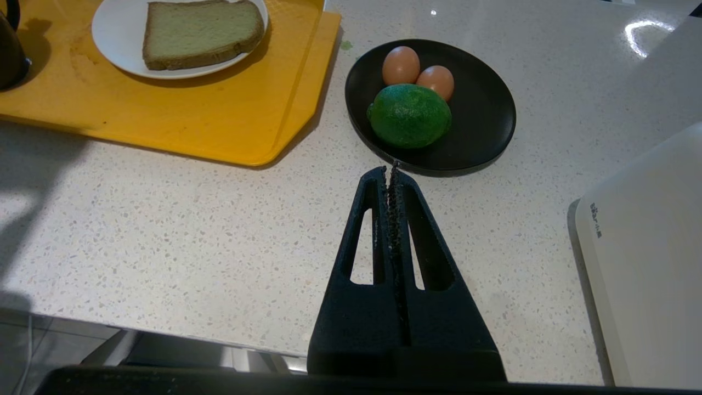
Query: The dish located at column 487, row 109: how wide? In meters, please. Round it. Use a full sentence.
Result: To fit around the dish located at column 487, row 109, the fingers should spread 0.20 m.
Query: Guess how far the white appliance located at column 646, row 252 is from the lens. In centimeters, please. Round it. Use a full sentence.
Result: Measured from the camera, the white appliance located at column 646, row 252 is 27 cm away.
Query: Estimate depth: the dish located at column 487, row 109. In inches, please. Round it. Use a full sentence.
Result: Looking through the camera, the dish located at column 487, row 109 is about 17 in away.
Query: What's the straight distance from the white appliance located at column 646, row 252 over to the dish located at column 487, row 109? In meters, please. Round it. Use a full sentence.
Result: The Euclidean distance from the white appliance located at column 646, row 252 to the dish located at column 487, row 109 measures 0.22 m.
